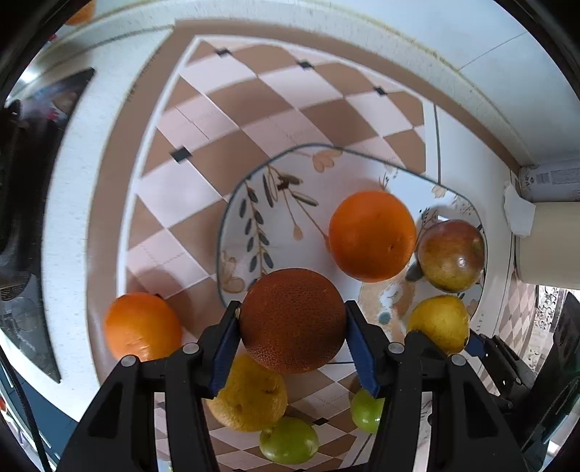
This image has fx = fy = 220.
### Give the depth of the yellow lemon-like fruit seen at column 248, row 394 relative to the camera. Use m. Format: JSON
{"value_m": 0.117}

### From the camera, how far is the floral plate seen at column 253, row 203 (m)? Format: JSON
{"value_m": 0.144}

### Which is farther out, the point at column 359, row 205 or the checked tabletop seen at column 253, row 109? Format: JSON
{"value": "checked tabletop seen at column 253, row 109"}

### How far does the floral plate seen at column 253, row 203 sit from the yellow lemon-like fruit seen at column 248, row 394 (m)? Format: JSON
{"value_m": 0.125}

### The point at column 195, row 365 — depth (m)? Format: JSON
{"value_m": 0.065}

